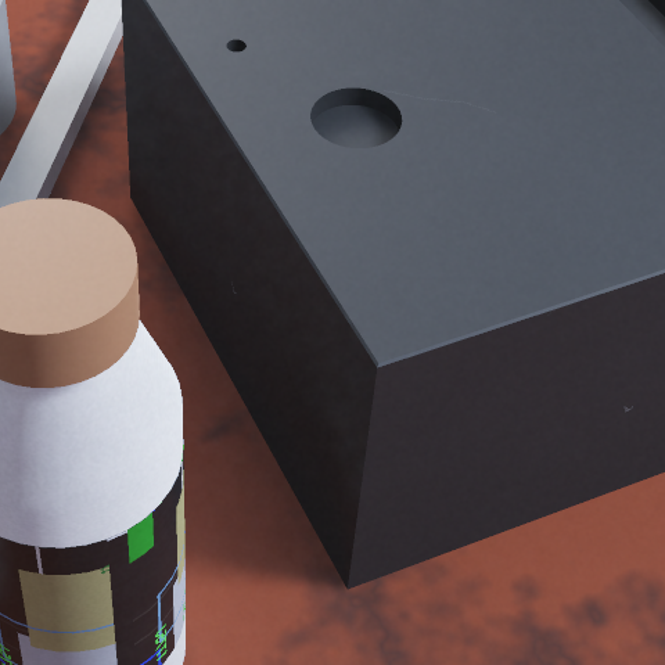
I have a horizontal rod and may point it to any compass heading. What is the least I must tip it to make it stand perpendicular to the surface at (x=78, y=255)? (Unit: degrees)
90
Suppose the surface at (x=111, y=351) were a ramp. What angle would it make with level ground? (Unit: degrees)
89
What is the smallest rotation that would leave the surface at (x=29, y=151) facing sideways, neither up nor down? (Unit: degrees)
90
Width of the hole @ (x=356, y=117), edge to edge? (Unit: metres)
0.020
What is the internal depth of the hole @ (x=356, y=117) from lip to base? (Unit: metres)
0.005
